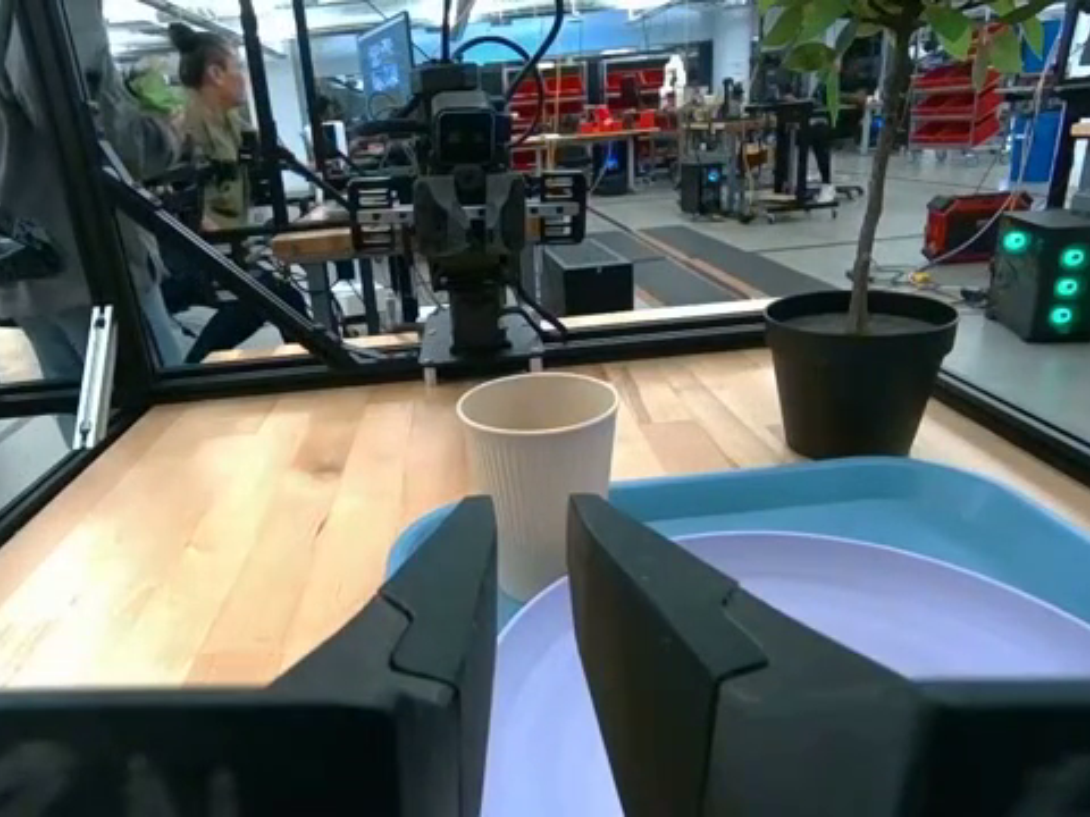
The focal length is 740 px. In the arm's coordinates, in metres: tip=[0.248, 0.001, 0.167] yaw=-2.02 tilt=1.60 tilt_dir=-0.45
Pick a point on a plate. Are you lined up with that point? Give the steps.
Plate: at (961, 609)
Spot straight below the gripper: below the picture
Error right in the picture ≈ 0.205 m
Error up in the picture ≈ 0.193 m
Picture right, in the arm's axes = (cos(yaw), sin(yaw)) = (cos(-2.02), sin(-2.02)) = (-0.434, -0.901)
Picture up, in the arm's axes = (-sin(yaw), cos(yaw)) = (0.901, -0.434)
Move = error right × picture right + error up × picture up = 0.205 × (-0.434, -0.901) + 0.193 × (0.901, -0.434) = (0.085, -0.268) m
New position = tip + move = (0.248, 0.001) + (0.085, -0.268) = (0.333, -0.267) m
Length of the move = √(0.085² + (-0.268)²) = 0.281 m
Lined up (within 0.02 m)? 0.281 ≥ 0.02, so no
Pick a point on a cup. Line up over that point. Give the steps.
Cup: at (537, 464)
Spot straight below the gripper: below the picture
Error right in the picture ≈ 0.013 m
Error up in the picture ≈ 0.214 m
Picture right, in the arm's axes = (cos(yaw), sin(yaw)) = (cos(-2.02), sin(-2.02)) = (-0.434, -0.901)
Picture up, in the arm's axes = (-sin(yaw), cos(yaw)) = (0.901, -0.434)
Move = error right × picture right + error up × picture up = 0.013 × (-0.434, -0.901) + 0.214 × (0.901, -0.434) = (0.187, -0.105) m
New position = tip + move = (0.248, 0.001) + (0.187, -0.105) = (0.435, -0.104) m
Length of the move = √(0.187² + (-0.105)²) = 0.214 m
Already lined up (within 0.02 m)? 0.214 ≥ 0.02, so no
